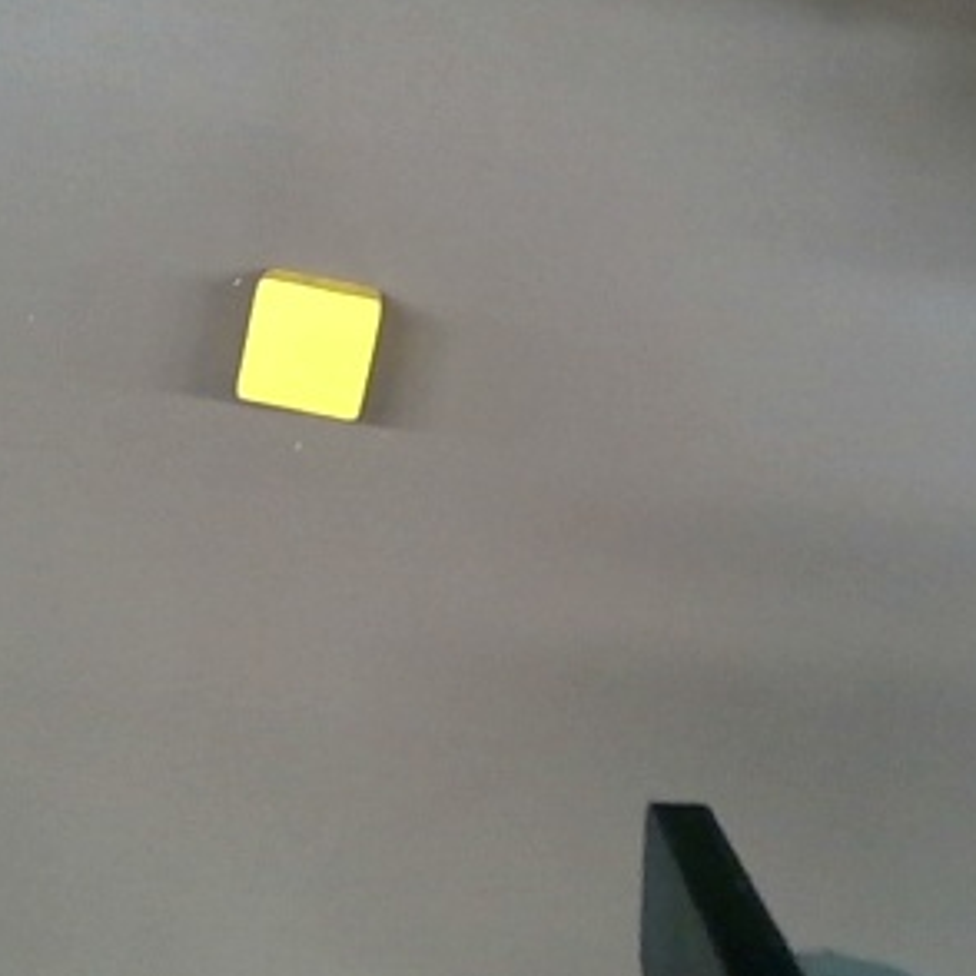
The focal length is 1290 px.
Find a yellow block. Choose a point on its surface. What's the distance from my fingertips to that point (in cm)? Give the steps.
Where the fingertips would meet: at (279, 834), depth ≈ 16.4 cm
Yellow block: at (313, 326), depth ≈ 50.8 cm
Ahead = object depth - fingertip depth = 50.8 - 16.4 = 34.4 cm
Right of the fingertips ≈ -0.9 cm
Down from the fingertips ≈ -7.6 cm
Total distance = √(ahead² + right² + down²) = √(34.4² + (-0.9)² + (-7.6)²) = 35.2 cm
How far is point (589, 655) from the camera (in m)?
0.581
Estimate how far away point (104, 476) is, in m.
0.568
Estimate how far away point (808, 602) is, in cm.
57.6
